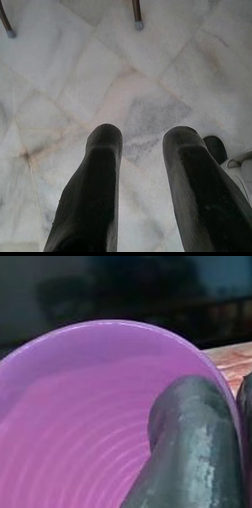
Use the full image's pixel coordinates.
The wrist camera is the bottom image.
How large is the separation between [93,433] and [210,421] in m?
0.059

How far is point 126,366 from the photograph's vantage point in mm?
118

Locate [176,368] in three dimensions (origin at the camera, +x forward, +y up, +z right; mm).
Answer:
(113, 3, 12)

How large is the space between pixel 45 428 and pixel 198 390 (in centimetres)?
5.0

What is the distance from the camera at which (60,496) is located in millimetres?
123

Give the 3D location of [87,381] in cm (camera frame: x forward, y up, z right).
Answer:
(12.1, 0.0, -0.9)

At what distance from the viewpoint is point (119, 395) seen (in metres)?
0.124

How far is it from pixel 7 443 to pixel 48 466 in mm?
12

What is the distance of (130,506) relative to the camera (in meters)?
0.067

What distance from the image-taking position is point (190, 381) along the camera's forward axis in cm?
9.0

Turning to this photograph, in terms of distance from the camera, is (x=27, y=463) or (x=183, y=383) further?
(x=27, y=463)

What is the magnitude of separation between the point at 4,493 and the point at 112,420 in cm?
3.1

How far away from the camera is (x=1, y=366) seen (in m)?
0.110

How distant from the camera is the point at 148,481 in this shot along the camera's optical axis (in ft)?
0.217

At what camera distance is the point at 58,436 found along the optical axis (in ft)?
0.406
